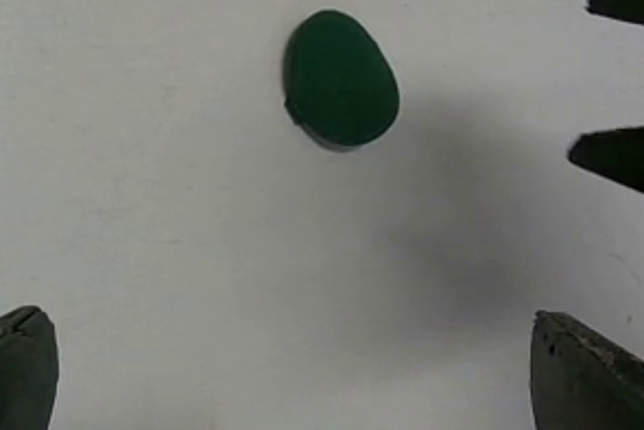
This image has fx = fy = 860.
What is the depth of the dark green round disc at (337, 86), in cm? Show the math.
Real span ≈ 5.2 cm
Edges: (302, 24), (369, 141)
Apparent span = sqrt((369 - 302)^2 + (141 - 24)^2) = 135 px
Depth = focal length * real span / apparent span = 860 * 5.2 / 135 = 33.1 cm
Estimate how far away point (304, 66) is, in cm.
31.5
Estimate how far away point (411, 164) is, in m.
0.36
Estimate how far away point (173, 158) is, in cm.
27.9
